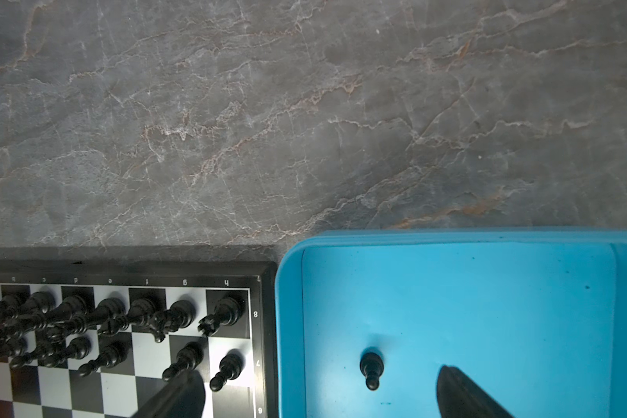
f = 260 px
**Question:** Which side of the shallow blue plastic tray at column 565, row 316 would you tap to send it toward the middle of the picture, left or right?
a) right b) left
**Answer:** a

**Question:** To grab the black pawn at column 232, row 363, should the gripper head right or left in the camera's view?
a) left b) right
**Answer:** a

